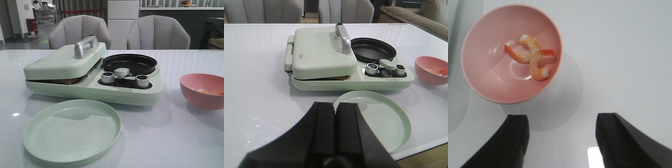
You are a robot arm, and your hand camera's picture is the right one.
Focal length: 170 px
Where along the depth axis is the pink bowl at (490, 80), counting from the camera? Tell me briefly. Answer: Estimated at 0.254 m.
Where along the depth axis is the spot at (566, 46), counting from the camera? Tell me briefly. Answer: Estimated at 0.277 m.
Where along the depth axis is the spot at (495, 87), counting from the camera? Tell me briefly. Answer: Estimated at 0.249 m.
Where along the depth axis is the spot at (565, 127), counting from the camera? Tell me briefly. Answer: Estimated at 0.253 m.
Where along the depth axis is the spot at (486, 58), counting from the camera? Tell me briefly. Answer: Estimated at 0.257 m.
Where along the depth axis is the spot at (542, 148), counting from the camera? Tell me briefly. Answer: Estimated at 0.249 m.
